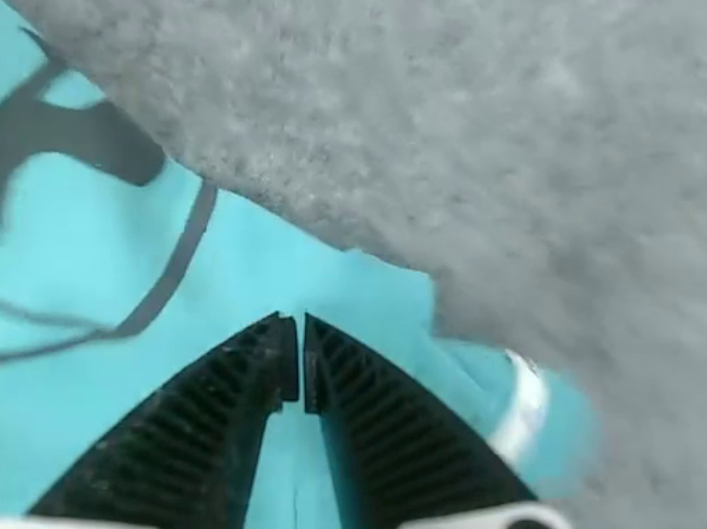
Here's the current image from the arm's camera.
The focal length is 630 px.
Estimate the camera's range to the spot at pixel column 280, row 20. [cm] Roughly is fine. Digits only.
17
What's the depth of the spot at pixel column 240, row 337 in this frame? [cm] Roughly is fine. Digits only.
12
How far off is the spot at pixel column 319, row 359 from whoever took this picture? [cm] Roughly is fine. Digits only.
12
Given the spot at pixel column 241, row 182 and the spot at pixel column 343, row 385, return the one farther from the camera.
spot at pixel column 241, row 182
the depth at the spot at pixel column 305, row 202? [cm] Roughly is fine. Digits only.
17
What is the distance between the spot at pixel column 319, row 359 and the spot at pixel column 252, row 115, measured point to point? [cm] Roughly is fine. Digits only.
8
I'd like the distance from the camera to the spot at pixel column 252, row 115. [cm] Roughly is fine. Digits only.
17
